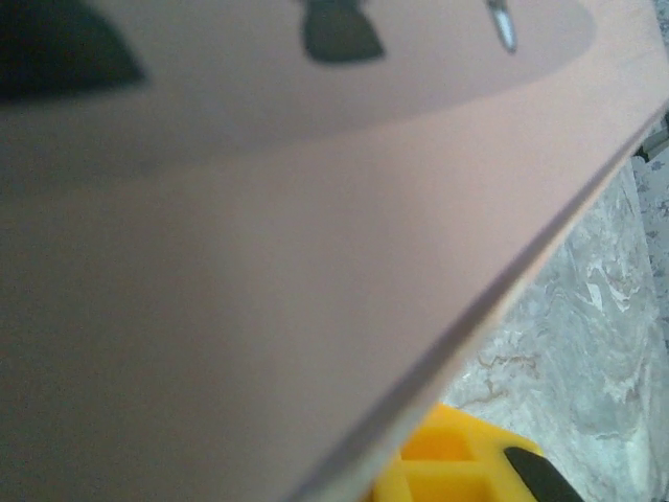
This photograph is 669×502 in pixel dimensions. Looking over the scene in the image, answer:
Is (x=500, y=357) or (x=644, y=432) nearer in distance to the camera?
(x=500, y=357)

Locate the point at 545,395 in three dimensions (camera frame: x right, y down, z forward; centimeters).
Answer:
(12.4, 8.4, 23.7)

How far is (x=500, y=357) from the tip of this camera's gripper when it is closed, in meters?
0.140

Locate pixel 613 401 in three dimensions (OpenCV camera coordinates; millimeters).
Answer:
(219, 117, 316)

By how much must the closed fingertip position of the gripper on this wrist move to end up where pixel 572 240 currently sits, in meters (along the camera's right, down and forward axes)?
(0.174, -0.043, 0.205)

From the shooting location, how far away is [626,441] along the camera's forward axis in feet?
1.073

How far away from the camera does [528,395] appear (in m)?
0.222

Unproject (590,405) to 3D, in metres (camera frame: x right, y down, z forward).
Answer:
(0.180, 0.107, 0.283)

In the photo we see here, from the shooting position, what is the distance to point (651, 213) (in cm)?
49.7

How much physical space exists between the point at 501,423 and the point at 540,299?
0.086 m

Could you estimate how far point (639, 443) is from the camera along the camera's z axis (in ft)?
1.143

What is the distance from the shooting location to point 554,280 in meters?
0.265

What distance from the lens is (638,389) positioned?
36.8 centimetres

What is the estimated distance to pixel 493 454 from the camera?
6.1cm

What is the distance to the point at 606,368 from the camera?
316 millimetres

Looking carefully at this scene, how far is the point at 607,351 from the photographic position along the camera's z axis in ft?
1.061

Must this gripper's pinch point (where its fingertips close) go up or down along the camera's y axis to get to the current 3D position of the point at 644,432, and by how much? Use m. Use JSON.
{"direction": "down", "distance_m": 0.127}

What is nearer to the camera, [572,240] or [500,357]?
[500,357]

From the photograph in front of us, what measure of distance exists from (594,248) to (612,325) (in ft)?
0.222

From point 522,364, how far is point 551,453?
0.198ft

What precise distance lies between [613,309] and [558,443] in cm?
16.3

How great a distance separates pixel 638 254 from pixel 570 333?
24.1 cm

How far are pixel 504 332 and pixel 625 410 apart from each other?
0.219m
